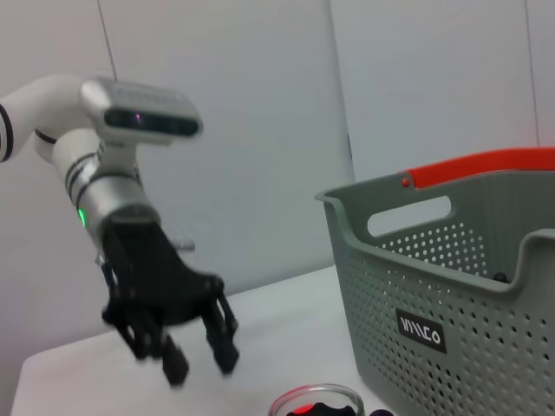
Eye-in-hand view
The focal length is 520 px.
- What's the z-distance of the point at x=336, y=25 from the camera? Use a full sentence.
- The photo places the point at x=336, y=25 at a depth of 90.3 cm.
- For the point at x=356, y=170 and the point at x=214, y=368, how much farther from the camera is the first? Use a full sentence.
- The depth of the point at x=356, y=170 minus the depth of the point at x=214, y=368 comes out to 31.0 cm.
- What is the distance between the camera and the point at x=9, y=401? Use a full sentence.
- The point at x=9, y=401 appears at a camera distance of 81.9 cm.
